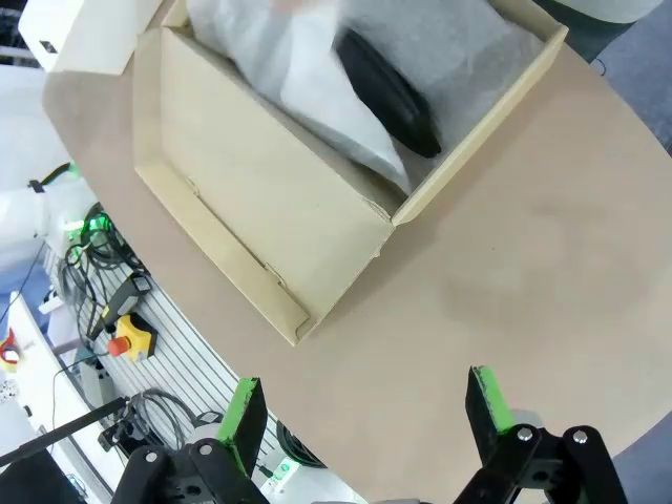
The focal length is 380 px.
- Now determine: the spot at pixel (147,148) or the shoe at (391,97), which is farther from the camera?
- The spot at pixel (147,148).
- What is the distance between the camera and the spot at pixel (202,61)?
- 31.5 centimetres.
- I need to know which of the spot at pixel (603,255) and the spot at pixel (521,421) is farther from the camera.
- The spot at pixel (603,255).
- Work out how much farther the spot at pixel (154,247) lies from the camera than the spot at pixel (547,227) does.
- 20.3 centimetres.
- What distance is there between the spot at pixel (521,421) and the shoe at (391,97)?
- 27.5 centimetres.
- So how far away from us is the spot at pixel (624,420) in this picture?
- 33.9 centimetres.
